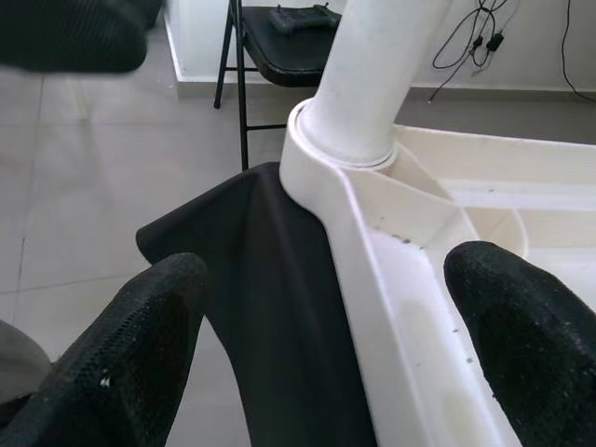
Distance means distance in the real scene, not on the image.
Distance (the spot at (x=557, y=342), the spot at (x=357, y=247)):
12.4 cm.
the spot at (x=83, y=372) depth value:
5.8 cm.
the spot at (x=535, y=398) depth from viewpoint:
6.8 cm.
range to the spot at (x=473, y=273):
8.7 cm.
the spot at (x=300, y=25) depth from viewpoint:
96.0 cm.
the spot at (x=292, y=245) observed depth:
22.0 cm.
